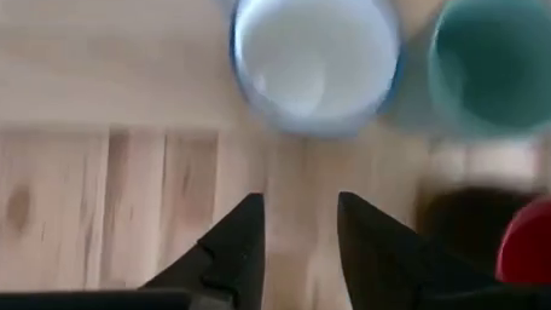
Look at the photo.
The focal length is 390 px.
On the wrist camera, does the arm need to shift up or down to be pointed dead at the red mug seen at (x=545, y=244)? Go down to aim at the red mug seen at (x=545, y=244).
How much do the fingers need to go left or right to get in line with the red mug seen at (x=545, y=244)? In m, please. Estimate: 0.191 metres to the right.
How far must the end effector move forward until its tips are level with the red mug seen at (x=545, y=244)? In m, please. About 0.144 metres.
